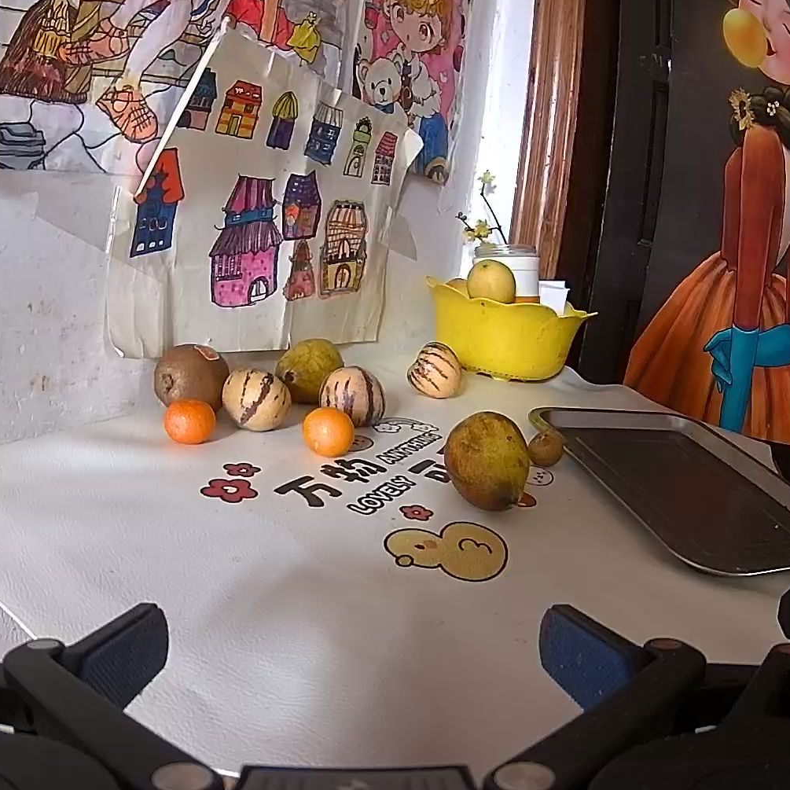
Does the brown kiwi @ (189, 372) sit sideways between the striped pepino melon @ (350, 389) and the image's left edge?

Yes

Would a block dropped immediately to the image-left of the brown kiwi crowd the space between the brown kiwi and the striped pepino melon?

No

